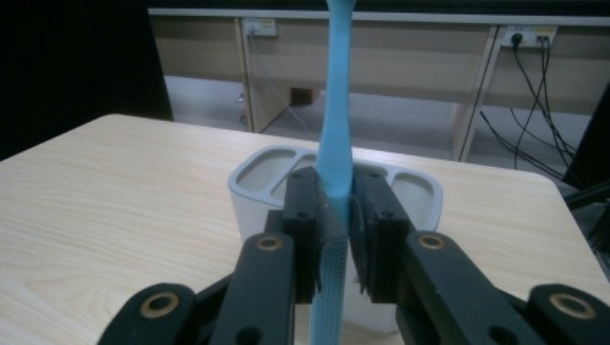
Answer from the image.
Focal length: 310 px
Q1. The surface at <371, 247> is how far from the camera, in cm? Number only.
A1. 7.8

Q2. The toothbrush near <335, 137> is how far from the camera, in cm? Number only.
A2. 9.4

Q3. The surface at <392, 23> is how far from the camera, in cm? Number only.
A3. 135.5

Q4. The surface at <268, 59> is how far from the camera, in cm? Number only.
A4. 161.5

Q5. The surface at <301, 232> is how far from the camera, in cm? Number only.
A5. 7.5

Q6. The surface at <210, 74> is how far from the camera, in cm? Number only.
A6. 174.5

